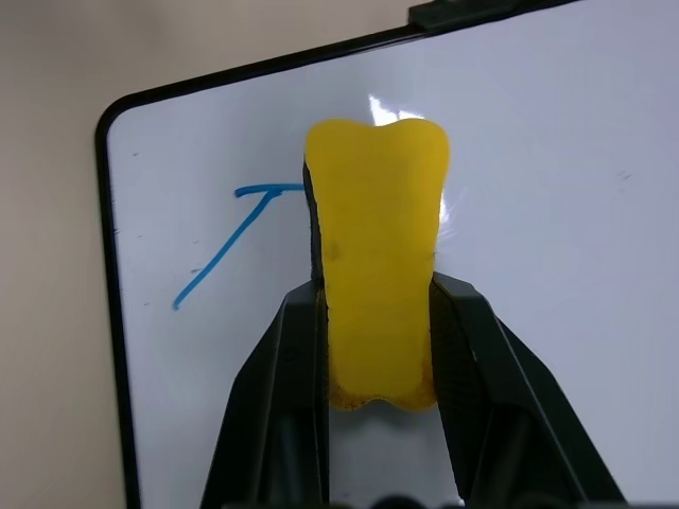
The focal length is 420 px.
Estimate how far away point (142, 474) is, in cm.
11.5
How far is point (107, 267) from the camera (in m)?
0.12
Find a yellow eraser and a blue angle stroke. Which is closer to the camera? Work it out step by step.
Yellow eraser: at (376, 276), depth ≈ 9.2 cm
Blue angle stroke: at (222, 248), depth ≈ 12.1 cm
Comparison: 9.2 < 12.1
Closer to the camera: yellow eraser
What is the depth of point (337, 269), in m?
0.09
